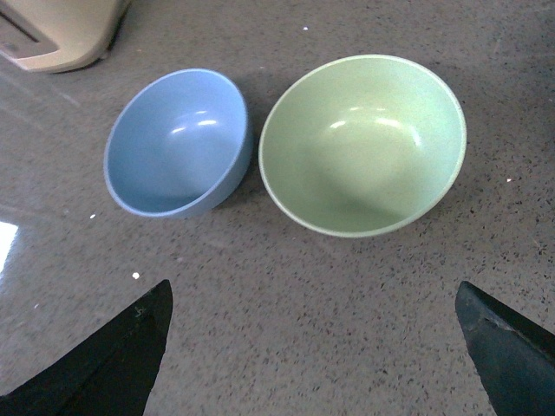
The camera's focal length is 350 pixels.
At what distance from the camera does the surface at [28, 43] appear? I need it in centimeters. About 37.9 cm
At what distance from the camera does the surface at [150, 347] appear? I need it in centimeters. About 8.4 cm
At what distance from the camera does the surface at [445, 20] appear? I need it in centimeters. About 29.4 cm
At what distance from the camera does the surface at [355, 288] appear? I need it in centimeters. About 25.2 cm
